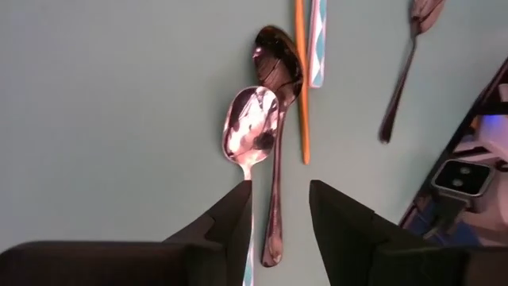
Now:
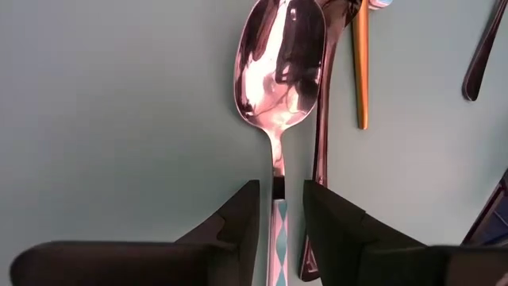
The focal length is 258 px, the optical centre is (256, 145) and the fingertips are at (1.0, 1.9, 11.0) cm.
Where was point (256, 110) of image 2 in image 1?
[236, 153]
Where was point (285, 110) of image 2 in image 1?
[254, 153]
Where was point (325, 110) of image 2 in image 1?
[278, 154]
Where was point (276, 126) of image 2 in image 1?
[248, 162]
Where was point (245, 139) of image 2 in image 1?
[227, 171]
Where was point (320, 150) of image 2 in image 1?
[275, 177]
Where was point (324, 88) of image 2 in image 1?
[277, 140]
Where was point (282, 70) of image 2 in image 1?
[250, 131]
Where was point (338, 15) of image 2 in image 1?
[288, 94]
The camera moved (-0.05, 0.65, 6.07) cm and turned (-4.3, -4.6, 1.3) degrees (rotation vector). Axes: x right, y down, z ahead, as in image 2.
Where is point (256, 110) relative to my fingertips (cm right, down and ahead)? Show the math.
Same point in image 1: (236, 153)
Lens distortion: small
Corrected for the turn = (236, 153) rotated by (4.3, 4.6, -1.3) degrees = (257, 134)
Disparity in y = 134 - 110 = 24 px
Pixels from centre = 134 - 145 = -11 px
Depth = (focal length * move down - pixels from centre * move ahead) / disparity = (258 * 0.65 - (-11) * 6.07) / 24 = (167.7 - (-66.77)) / 24 = 234.47 / 24 = 9.8 cm
Right of the camera = (x - centre x) * depth / focal length = (256 - 256) * 9.8 / 258 = 0.0 cm
Down from the camera = (y - centre y) * depth / focal length = (110 - 145) * 9.8 / 258 = -1.3 cm
From the fingertips = (right, down, depth) - fingertips = (0.0, -1.3, 9.8) - (1.0, 1.9, 11.0) = (-1.0, -3.2, -1.2) cm
Would the fingertips close on that exact spot? no
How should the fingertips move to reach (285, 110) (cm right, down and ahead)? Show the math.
Same point in image 1: (254, 153)
Lens distortion: small
Corrected for the turn = (254, 153) rotated by (4.3, 4.6, -1.3) degrees = (275, 133)
Disparity in y = 133 - 110 = 23 px
Pixels from centre = 133 - 145 = -12 px
Depth = (focal length * move down - pixels from centre * move ahead) / disparity = (258 * 0.65 - (-12) * 6.07) / 23 = (167.7 - (-72.84)) / 23 = 240.54 / 23 = 10.5 cm
Right of the camera = (x - centre x) * depth / focal length = (285 - 256) * 10.5 / 258 = 1.2 cm
Down from the camera = (y - centre y) * depth / focal length = (110 - 145) * 10.5 / 258 = -1.4 cm
From the fingertips = (right, down, depth) - fingertips = (1.2, -1.4, 10.5) - (1.0, 1.9, 11.0) = (0.2, -3.3, -0.5) cm
Would the fingertips close on that exact spot? no
